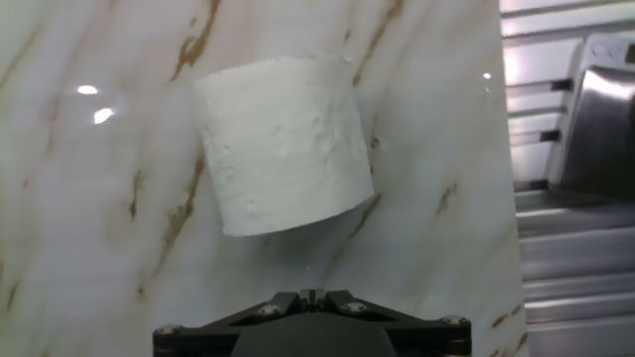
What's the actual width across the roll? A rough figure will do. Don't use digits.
eleven centimetres
